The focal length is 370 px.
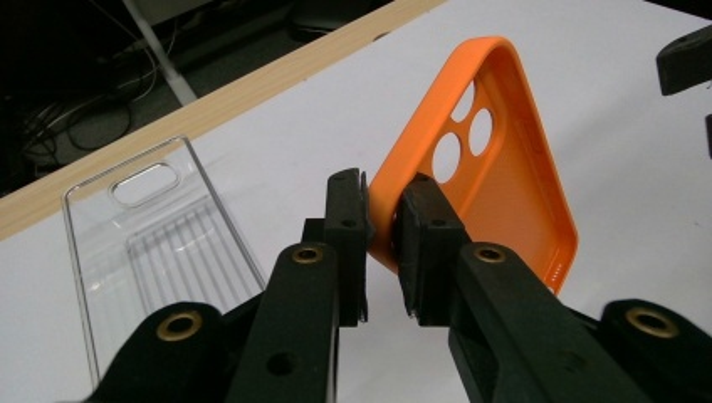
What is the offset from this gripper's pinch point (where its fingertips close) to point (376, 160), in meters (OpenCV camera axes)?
(0.011, -0.042, 0.239)

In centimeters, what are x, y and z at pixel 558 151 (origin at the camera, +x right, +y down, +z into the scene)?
(18.5, -4.6, 33.1)

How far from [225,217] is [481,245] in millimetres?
267

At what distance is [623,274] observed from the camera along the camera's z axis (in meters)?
0.259

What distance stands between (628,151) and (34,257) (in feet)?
1.789

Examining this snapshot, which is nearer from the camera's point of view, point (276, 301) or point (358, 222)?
point (276, 301)

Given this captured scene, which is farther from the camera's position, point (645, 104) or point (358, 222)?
point (645, 104)

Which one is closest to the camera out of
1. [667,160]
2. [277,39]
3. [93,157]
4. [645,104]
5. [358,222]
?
[358,222]

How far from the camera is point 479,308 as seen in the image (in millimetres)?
64

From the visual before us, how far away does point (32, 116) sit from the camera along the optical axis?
5.136 ft

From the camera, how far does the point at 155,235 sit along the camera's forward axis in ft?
1.073

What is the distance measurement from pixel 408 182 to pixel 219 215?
0.898ft

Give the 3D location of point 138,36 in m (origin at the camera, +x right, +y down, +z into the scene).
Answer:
(-0.950, -0.727, 1.583)

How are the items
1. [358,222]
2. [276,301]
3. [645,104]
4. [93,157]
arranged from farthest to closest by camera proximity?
1. [93,157]
2. [645,104]
3. [358,222]
4. [276,301]

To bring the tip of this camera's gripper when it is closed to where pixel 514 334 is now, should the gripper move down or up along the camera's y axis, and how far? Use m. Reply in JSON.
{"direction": "down", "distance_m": 0.017}

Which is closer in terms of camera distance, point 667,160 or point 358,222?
point 358,222

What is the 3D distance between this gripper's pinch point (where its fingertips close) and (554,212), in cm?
11.0

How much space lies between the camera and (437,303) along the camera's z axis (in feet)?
0.269

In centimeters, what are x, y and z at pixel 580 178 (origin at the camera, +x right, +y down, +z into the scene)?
(19.3, -2.0, 31.1)

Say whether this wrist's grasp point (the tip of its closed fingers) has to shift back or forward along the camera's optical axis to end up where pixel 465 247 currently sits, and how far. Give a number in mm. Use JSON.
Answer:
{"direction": "back", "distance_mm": 35}

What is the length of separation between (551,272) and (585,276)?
0.088 metres

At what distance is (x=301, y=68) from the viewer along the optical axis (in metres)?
0.491

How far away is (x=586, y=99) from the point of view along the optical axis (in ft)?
1.196

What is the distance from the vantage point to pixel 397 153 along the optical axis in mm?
103

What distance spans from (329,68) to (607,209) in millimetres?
329

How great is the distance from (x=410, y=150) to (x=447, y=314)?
0.045 metres

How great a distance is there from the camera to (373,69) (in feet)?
1.424
